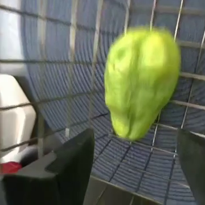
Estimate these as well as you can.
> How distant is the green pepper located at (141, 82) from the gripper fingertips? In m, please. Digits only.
0.045
